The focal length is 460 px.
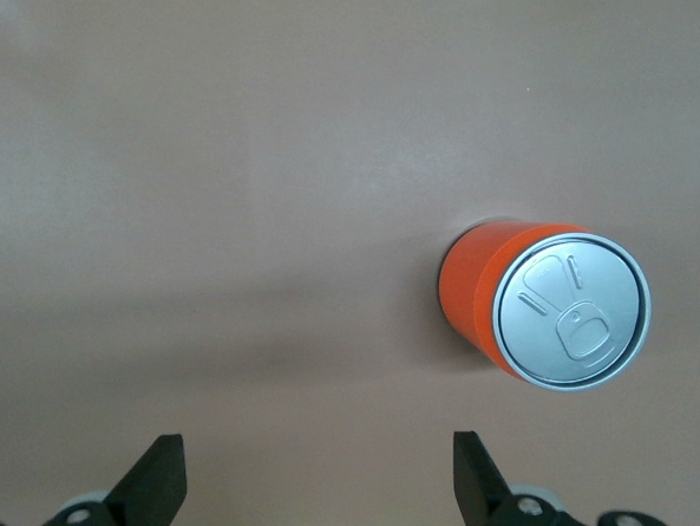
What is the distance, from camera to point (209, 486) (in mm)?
681

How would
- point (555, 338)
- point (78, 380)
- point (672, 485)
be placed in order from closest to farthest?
point (555, 338)
point (78, 380)
point (672, 485)

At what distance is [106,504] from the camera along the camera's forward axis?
0.389 ft

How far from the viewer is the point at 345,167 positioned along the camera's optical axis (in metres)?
0.633

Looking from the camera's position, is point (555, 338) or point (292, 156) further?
point (292, 156)

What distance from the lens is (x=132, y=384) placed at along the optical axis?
0.659m

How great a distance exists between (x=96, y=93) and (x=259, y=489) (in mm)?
610

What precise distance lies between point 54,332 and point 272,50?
0.499 meters

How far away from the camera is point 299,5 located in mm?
606

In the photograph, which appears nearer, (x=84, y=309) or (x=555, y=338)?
(x=555, y=338)

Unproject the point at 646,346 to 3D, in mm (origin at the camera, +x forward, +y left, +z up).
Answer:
(677, -445, -126)

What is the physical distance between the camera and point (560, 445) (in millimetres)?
692

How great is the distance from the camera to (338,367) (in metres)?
0.666

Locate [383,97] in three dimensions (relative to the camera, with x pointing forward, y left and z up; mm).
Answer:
(624, -45, 224)

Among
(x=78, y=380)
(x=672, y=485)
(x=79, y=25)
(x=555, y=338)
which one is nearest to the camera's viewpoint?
(x=555, y=338)

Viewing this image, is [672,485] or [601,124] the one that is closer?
[601,124]

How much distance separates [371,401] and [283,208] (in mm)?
309

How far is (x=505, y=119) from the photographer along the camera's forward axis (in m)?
0.632

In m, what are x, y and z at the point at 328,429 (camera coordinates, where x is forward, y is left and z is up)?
(0.677, 0.032, -0.249)

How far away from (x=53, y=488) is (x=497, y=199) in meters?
0.783

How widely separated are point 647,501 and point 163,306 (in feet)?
2.634

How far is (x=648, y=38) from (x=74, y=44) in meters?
0.772

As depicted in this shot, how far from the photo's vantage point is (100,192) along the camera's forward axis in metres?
0.626
